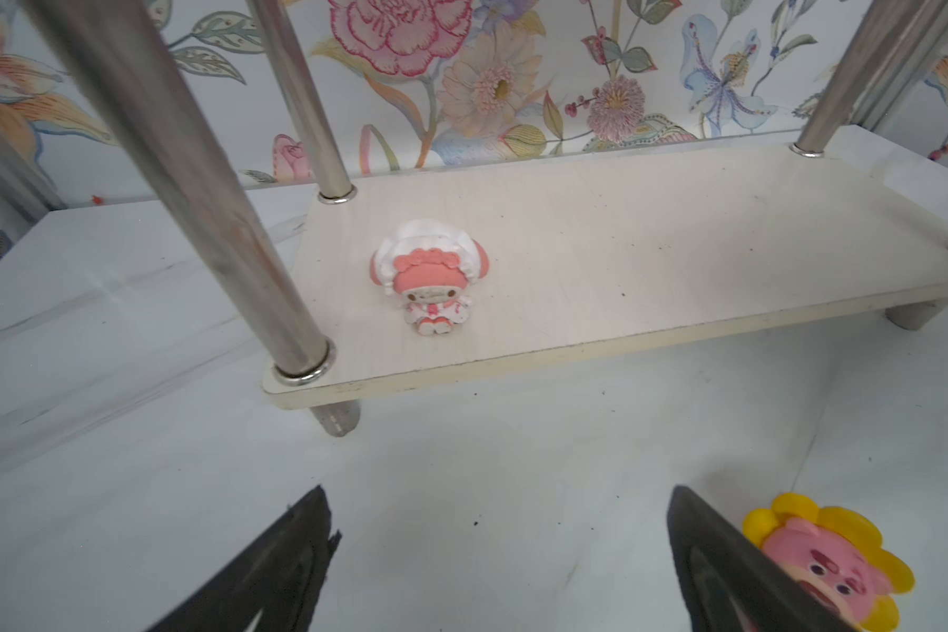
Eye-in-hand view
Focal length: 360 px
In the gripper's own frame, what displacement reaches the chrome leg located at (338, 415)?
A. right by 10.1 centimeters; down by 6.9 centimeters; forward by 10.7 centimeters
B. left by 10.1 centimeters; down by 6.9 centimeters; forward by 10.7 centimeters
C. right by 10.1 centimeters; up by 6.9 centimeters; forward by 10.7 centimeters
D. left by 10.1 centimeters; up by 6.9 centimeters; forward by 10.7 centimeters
B
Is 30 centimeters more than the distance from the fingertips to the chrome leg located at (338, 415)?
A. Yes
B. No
A
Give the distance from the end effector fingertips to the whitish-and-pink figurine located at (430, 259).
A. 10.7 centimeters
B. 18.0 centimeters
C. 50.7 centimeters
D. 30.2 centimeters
A
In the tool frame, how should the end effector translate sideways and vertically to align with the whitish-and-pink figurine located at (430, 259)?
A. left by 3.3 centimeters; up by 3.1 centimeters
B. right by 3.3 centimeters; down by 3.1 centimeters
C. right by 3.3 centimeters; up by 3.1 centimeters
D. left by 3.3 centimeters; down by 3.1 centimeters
A
